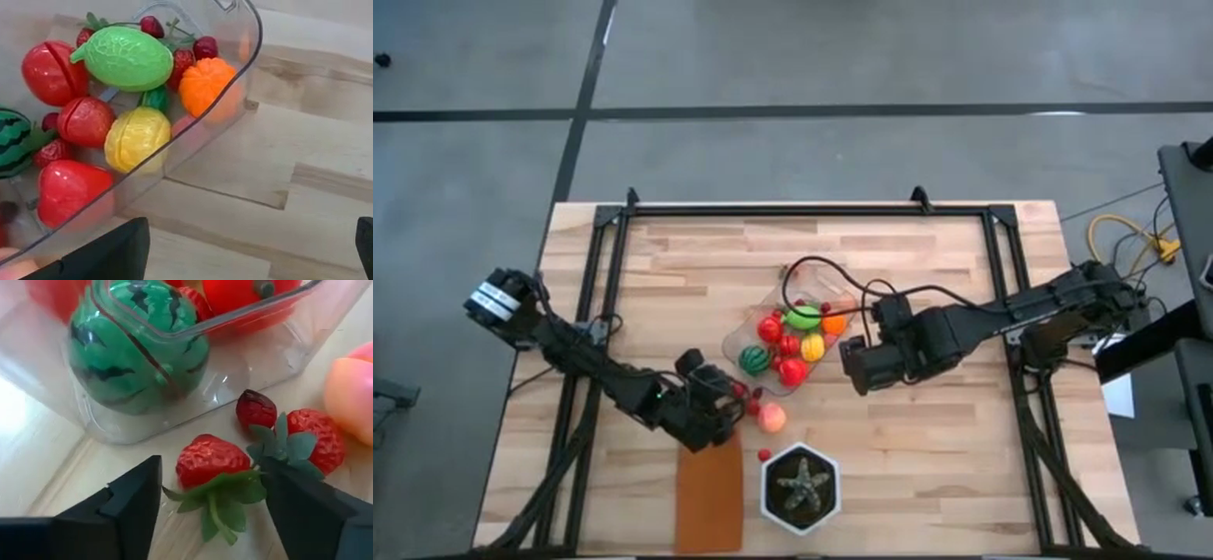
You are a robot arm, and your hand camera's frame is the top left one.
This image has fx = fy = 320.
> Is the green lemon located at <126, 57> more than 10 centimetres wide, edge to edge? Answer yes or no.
no
